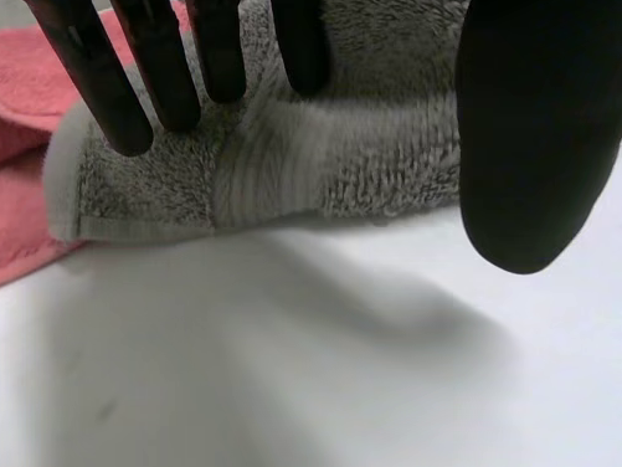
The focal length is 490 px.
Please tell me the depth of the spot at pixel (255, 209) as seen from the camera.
16.7 cm
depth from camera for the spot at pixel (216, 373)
13.1 cm
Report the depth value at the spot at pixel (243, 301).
14.8 cm
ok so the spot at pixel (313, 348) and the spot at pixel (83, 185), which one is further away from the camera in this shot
the spot at pixel (83, 185)
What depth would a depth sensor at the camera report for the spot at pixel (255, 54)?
15.9 cm
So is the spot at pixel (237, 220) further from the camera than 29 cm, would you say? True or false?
false
